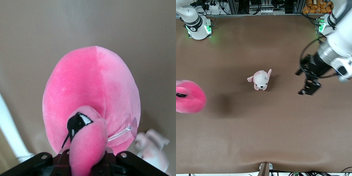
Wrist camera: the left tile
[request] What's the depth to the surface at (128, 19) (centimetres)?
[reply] Approx. 47.3 cm
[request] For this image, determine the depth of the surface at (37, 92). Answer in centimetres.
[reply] Approx. 58.7 cm
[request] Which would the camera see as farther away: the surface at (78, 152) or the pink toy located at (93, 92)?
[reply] The pink toy located at (93, 92)
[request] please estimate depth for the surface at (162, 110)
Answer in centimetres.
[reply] Approx. 58.9 cm
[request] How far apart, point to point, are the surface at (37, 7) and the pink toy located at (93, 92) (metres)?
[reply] Approx. 0.423 m
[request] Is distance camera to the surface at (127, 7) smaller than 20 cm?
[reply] No
